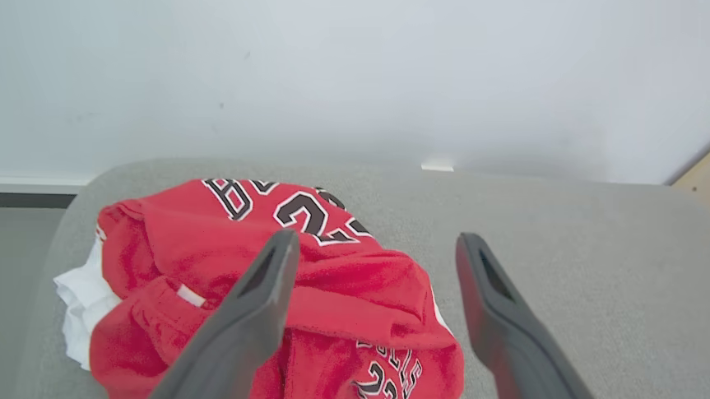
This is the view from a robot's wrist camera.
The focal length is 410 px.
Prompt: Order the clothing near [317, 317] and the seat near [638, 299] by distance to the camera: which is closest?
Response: the clothing

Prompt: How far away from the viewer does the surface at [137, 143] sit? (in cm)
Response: 65 centimeters

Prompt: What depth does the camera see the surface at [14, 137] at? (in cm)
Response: 61 centimeters

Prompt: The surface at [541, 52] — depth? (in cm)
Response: 64 centimeters

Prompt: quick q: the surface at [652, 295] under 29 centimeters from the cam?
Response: no

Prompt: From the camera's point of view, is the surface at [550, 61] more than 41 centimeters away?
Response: yes

